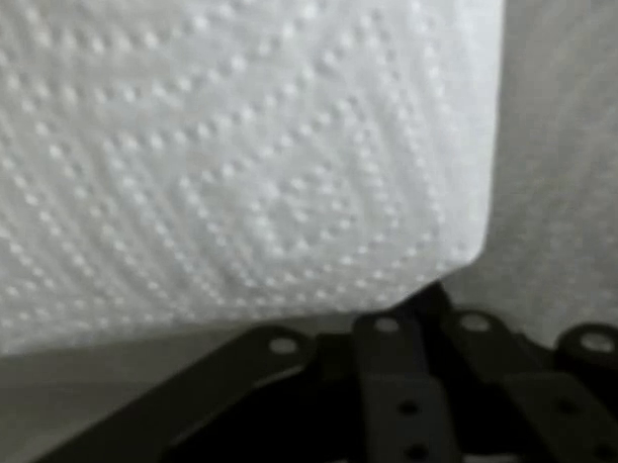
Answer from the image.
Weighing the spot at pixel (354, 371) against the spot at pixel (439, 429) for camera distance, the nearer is the spot at pixel (439, 429).
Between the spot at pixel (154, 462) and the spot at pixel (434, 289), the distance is 69 millimeters.
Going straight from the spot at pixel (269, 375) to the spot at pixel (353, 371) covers 15 millimeters.
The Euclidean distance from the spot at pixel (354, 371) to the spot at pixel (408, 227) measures 27 millimeters.
